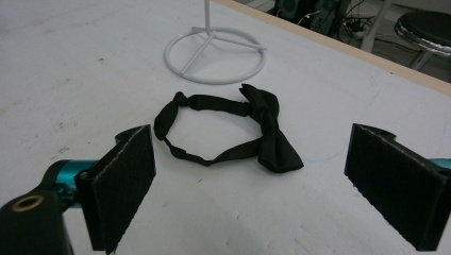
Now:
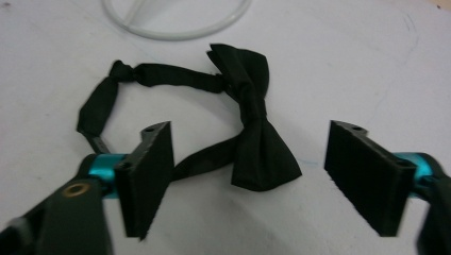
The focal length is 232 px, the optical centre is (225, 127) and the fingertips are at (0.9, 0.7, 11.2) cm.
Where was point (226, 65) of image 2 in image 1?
[252, 96]
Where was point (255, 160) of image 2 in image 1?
[272, 151]
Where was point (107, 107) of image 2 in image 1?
[172, 120]
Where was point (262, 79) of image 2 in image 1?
[274, 106]
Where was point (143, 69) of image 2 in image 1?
[195, 98]
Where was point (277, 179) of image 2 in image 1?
[286, 166]
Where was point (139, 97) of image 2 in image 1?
[191, 116]
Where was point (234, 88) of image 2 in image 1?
[257, 111]
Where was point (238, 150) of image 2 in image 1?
[261, 146]
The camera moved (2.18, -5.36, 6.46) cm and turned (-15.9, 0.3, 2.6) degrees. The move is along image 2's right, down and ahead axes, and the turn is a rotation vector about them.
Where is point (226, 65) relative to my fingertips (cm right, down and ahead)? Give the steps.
In image 1: (252, 96)
Lens distortion: small
Without the rotation = (252, 96) rotated by (15.9, -0.3, -2.6) degrees = (250, 25)
Disparity in y = 25 - 65 = -40 px
Pixels from centre = 25 - 127 = -102 px
Depth = (focal length * move down - pixels from centre * move ahead) / disparity = (232 * (-5.36) - (-102) * 6.46) / (-40) = (-1243.52 - (-658.92)) / (-40) = -584.6 / (-40) = 14.6 cm
Right of the camera = (x - centre x) * depth / focal length = (226 - 225) * 14.6 / 232 = 0.1 cm
Down from the camera = (y - centre y) * depth / focal length = (65 - 127) * 14.6 / 232 = -3.9 cm
From the fingertips = (right, down, depth) - fingertips = (0.1, -3.9, 14.6) - (0.9, 0.7, 11.2) = (-0.8, -4.6, 3.4) cm
Between the fingers? no
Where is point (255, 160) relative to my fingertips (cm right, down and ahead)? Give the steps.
In image 1: (272, 151)
Lens distortion: small
Without the rotation = (272, 151) rotated by (15.9, -0.3, -2.6) degrees = (271, 84)
Disparity in y = 84 - 160 = -76 px
Pixels from centre = 84 - 127 = -43 px
Depth = (focal length * move down - pixels from centre * move ahead) / disparity = (232 * (-5.36) - (-43) * 6.46) / (-76) = (-1243.52 - (-277.78)) / (-76) = -965.74 / (-76) = 12.7 cm
Right of the camera = (x - centre x) * depth / focal length = (255 - 225) * 12.7 / 232 = 1.6 cm
Down from the camera = (y - centre y) * depth / focal length = (160 - 127) * 12.7 / 232 = 1.8 cm
From the fingertips = (right, down, depth) - fingertips = (1.6, 1.8, 12.7) - (0.9, 0.7, 11.2) = (0.7, 1.1, 1.5) cm
Between the fingers? maybe
